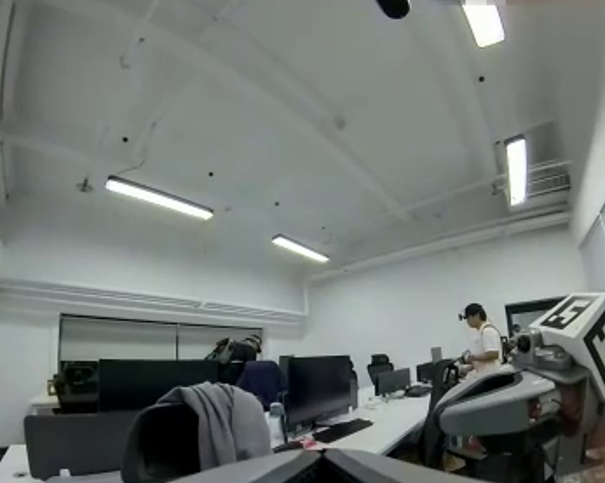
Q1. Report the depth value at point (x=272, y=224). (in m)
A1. about 5.01 m

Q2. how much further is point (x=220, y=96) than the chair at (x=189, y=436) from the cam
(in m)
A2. about 2.25 m

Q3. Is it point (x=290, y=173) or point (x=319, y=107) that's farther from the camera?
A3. point (x=290, y=173)

